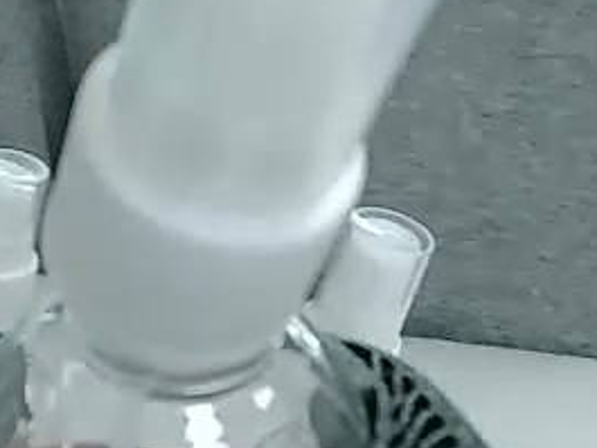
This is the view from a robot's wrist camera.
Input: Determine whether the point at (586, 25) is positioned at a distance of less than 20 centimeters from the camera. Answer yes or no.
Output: no
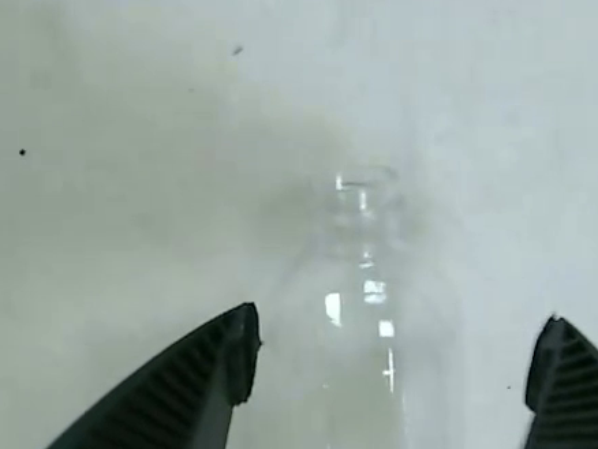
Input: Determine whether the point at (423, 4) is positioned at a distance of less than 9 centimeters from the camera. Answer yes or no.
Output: no
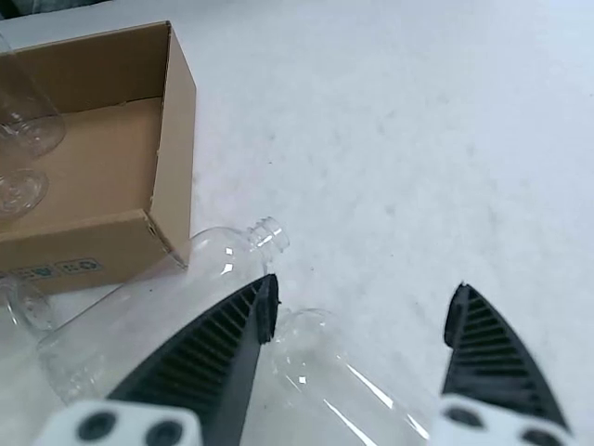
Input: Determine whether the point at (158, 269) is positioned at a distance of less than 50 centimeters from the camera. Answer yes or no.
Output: yes
